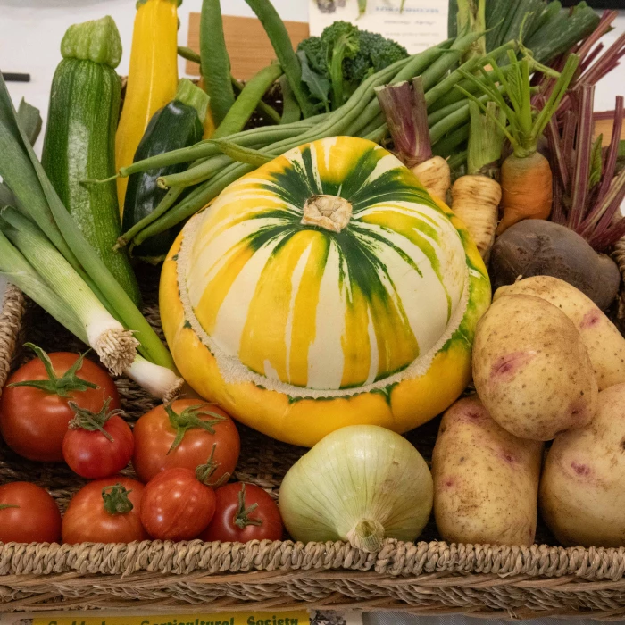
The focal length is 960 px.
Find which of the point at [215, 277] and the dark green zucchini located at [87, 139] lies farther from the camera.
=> The dark green zucchini located at [87, 139].
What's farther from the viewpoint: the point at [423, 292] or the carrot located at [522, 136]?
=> The carrot located at [522, 136].
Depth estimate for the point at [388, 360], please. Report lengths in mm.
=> 645 mm.
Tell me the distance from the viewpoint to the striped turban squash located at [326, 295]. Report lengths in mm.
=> 625 mm.
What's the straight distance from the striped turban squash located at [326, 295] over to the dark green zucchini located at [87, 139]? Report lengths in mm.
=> 259 mm.
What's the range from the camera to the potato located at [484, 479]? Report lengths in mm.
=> 614 mm.
